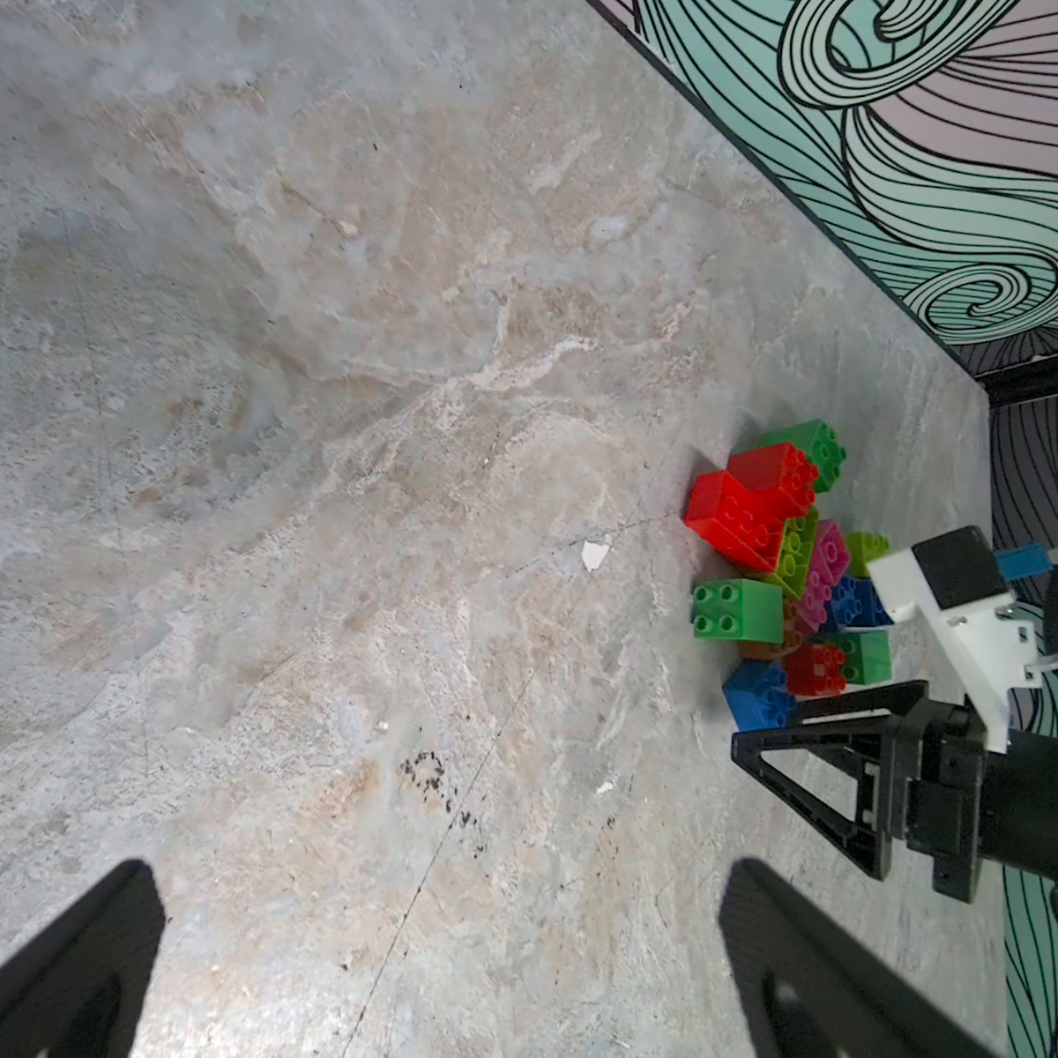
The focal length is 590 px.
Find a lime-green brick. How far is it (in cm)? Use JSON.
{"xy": [736, 607], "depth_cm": 33.8}
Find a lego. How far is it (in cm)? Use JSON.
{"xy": [778, 472], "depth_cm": 36.3}
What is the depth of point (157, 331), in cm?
21.2
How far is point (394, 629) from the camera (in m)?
0.25
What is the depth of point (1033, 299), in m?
0.59
